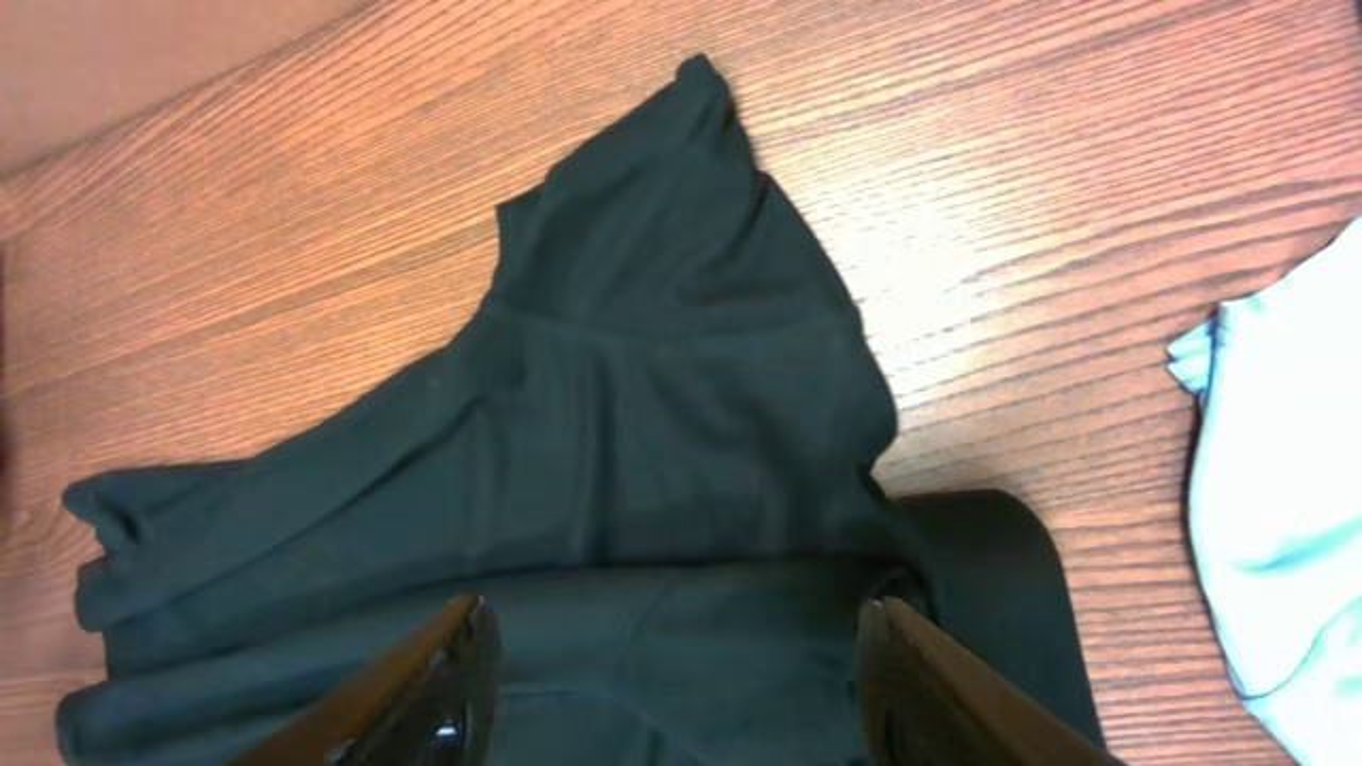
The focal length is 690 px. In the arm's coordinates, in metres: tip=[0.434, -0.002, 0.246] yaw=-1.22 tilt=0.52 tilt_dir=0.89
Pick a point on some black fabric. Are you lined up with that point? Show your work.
Black fabric: pixel (603, 469)
Spot straight below the gripper: (824, 461)
Error right in the image ≈ -0.116 m
Error up in the image ≈ -0.009 m
Image right, in the arm's axes = (cos(yaw), sin(yaw)) = (cos(-1.22), sin(-1.22)) = (0.344, -0.939)
Image up, in the arm's axes = (-sin(yaw), cos(yaw)) = (0.939, 0.344)
Move = error right · image right + error up · image up = -0.116 · (0.344, -0.939) + (-0.009) · (0.939, 0.344) = (-0.048, 0.106) m
Goal = tip + move = (0.434, -0.002) + (-0.048, 0.106) = (0.386, 0.104) m
Length of the move = √((-0.048)² + 0.106²) = 0.116 m
Lined up (within 0.02 m)? 0.116 ≥ 0.02, so no
